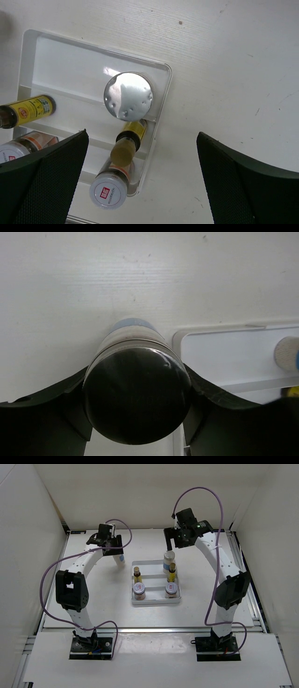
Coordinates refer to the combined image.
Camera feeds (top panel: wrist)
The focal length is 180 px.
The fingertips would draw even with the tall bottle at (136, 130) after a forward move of 0.08 m.
